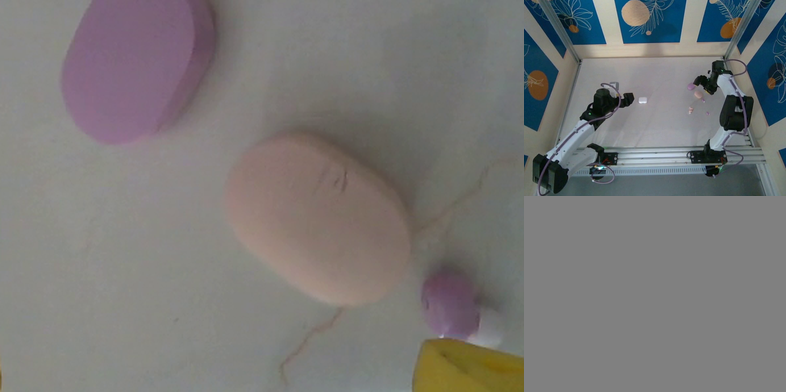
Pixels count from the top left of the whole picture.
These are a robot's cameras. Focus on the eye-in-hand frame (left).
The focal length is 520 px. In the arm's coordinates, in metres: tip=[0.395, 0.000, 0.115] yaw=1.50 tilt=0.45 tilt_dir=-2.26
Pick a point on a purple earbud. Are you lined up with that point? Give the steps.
Purple earbud: at (450, 304)
Spot straight below the gripper: (289, 244)
Gap right in the image: about 0.048 m
Gap up in the image: about -0.020 m
Image right, in the arm's axes = (cos(yaw), sin(yaw)) = (cos(1.50), sin(1.50)) = (0.071, 0.997)
Image up, in the arm's axes = (-sin(yaw), cos(yaw)) = (-0.997, 0.071)
Move = gap right * image right + gap up * image up = 0.048 * (0.071, 0.997) + (-0.020) * (-0.997, 0.071) = (0.023, 0.046) m
Target = tip + move = (0.395, 0.000) + (0.023, 0.046) = (0.418, 0.046) m
Distance to move = sqrt(0.023^2 + 0.046^2) = 0.051 m
Lined up (within 0.02 m)? 0.051 >= 0.02, so no
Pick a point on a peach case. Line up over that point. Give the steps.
Peach case: at (319, 218)
Spot straight below the gripper: (289, 244)
Gap right in the image: about 0.008 m
Gap up in the image: about 0.010 m
Image right, in the arm's axes = (cos(yaw), sin(yaw)) = (cos(1.50), sin(1.50)) = (0.071, 0.997)
Image up, in the arm's axes = (-sin(yaw), cos(yaw)) = (-0.997, 0.071)
Move = gap right * image right + gap up * image up = 0.008 * (0.071, 0.997) + 0.010 * (-0.997, 0.071) = (-0.009, 0.009) m
Target = tip + move = (0.395, 0.000) + (-0.009, 0.009) = (0.386, 0.009) m
Distance to move = sqrt((-0.009)^2 + 0.009^2) = 0.013 m
Lined up before moving (within 0.02 m)? 0.013 < 0.02, so yes
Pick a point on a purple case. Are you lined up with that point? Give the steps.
Purple case: at (138, 57)
Spot straight below the gripper: (289, 244)
Gap right in the image: about -0.049 m
Gap up in the image: about 0.056 m
Image right, in the arm's axes = (cos(yaw), sin(yaw)) = (cos(1.50), sin(1.50)) = (0.071, 0.997)
Image up, in the arm's axes = (-sin(yaw), cos(yaw)) = (-0.997, 0.071)
Move = gap right * image right + gap up * image up = -0.049 * (0.071, 0.997) + 0.056 * (-0.997, 0.071) = (-0.059, -0.045) m
Target = tip + move = (0.395, 0.000) + (-0.059, -0.045) = (0.336, -0.045) m
Distance to move = sqrt((-0.059)^2 + (-0.045)^2) = 0.074 m
Lined up (within 0.02 m)? 0.074 >= 0.02, so no
